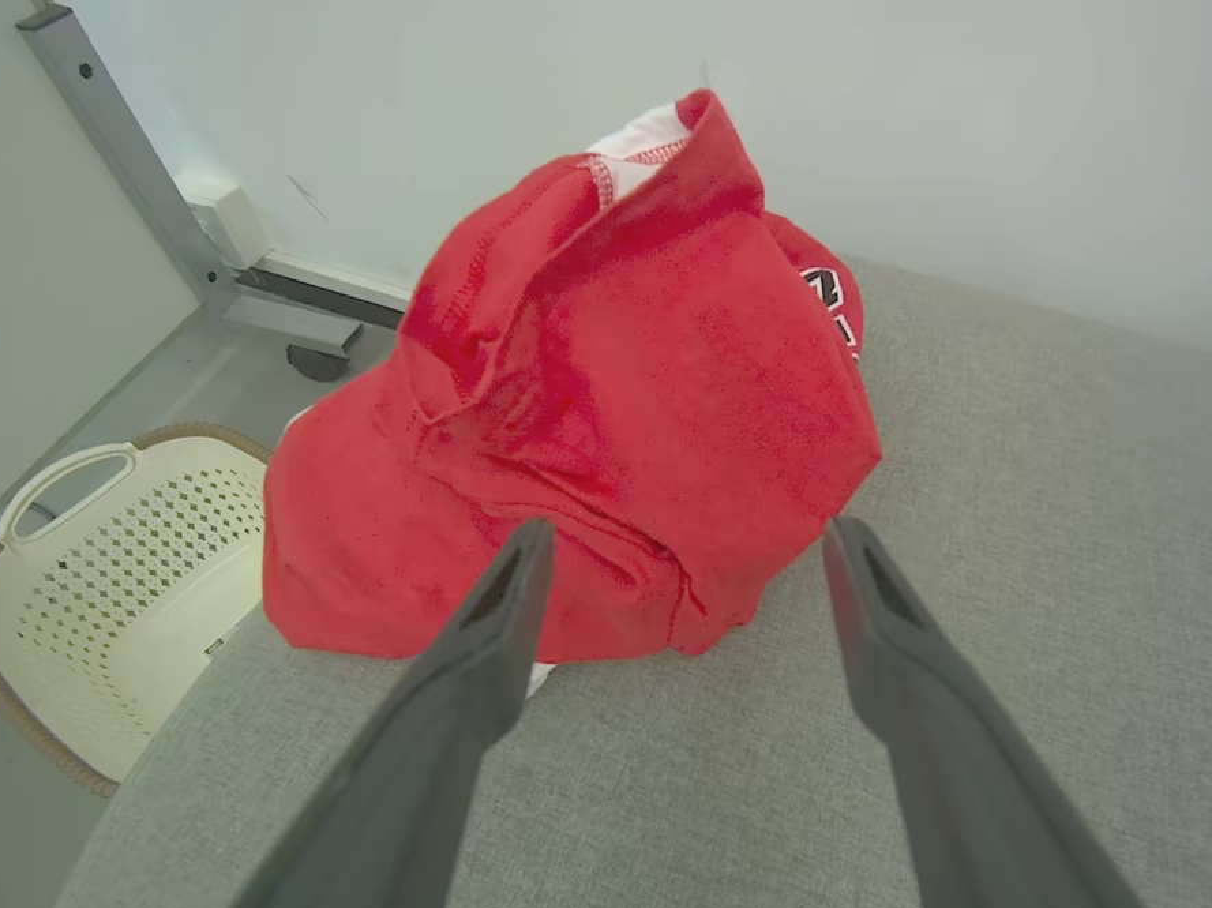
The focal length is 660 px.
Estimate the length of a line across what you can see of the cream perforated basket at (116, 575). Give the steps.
True size ≈ 29.1 cm
Endpoints: (10, 715), (227, 430)
Size in the image = sqrt((227 - 10)^2 + (715 - 430)^2) = 358 px
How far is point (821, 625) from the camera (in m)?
0.256
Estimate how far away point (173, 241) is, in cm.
75.8
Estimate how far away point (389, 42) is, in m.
0.549
